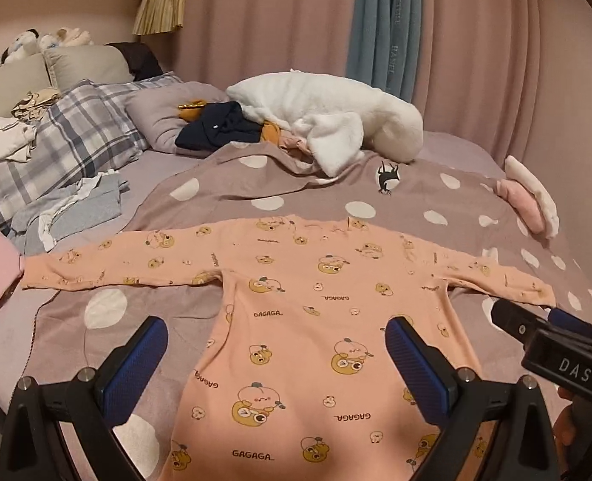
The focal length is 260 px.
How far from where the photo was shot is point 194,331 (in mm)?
257

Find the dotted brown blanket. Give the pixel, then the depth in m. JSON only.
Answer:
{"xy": [236, 184], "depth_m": 0.526}

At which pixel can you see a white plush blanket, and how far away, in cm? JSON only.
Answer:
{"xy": [330, 116], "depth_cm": 60.7}

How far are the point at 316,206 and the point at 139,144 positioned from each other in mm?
629

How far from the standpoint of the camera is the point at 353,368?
23.8 cm

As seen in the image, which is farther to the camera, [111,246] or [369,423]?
[111,246]

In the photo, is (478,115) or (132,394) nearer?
(132,394)

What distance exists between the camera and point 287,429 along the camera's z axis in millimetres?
182

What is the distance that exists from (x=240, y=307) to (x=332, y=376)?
0.13 metres

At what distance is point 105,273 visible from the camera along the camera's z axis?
0.965ft

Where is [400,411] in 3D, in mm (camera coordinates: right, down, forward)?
(104, 165, 198)

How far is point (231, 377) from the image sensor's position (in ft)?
0.72

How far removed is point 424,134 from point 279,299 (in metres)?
1.21

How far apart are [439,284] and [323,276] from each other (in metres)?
0.18

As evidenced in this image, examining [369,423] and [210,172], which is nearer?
[369,423]

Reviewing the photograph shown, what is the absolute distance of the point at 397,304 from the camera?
1.051 ft

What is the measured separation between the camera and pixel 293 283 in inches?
13.30

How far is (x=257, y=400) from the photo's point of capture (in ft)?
0.66

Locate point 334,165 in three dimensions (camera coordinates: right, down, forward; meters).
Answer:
(0.095, -0.183, 0.615)
